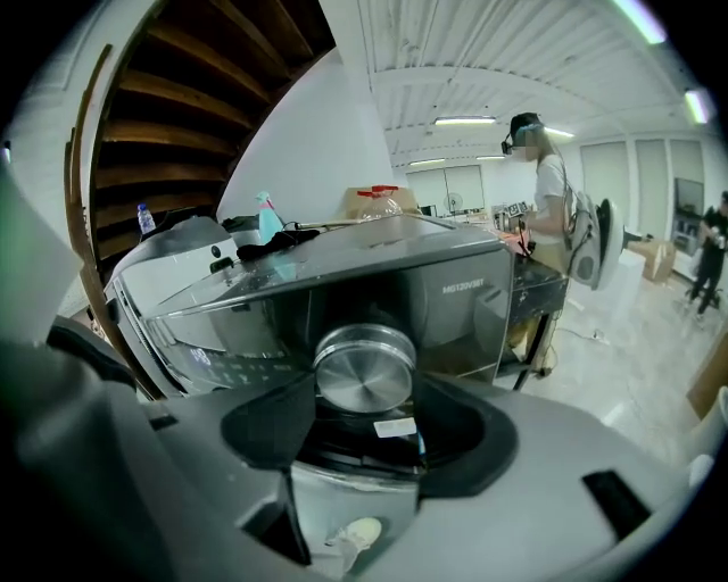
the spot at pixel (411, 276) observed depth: 9.0 centimeters
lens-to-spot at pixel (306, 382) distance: 8.2 centimeters
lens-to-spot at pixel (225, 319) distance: 10.7 centimeters
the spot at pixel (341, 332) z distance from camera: 9.7 centimeters
